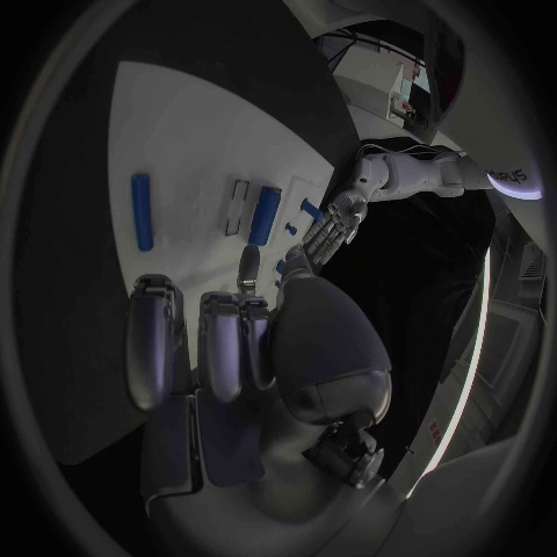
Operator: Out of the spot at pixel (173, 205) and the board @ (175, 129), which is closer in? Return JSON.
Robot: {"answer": "board @ (175, 129)"}
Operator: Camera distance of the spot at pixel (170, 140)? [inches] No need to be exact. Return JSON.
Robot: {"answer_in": 3}
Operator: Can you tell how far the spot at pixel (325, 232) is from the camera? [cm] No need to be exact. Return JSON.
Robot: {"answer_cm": 37}
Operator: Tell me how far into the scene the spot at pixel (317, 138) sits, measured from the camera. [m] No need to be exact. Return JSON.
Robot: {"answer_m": 0.21}
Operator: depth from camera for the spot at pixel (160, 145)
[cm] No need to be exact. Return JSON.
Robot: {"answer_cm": 8}
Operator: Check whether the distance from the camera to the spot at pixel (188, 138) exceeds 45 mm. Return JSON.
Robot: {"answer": true}
